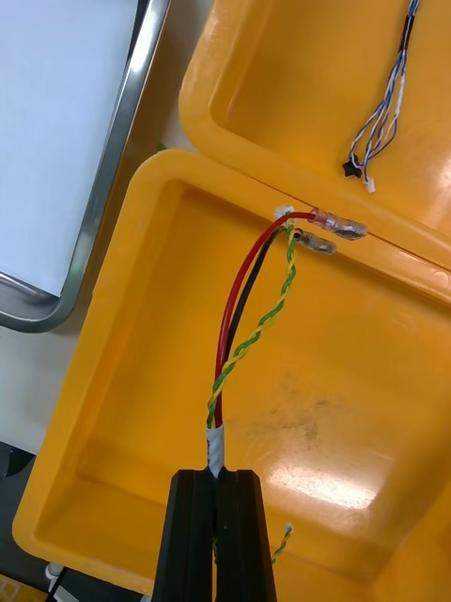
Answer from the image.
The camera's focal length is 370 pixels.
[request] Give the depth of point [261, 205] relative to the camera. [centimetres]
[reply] 19.0 cm
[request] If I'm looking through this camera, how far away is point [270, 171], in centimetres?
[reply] 18.5 cm
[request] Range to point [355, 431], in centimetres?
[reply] 30.4 cm
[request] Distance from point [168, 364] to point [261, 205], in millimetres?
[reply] 155 mm
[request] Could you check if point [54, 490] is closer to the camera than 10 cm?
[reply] No
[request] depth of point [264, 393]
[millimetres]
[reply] 297 mm
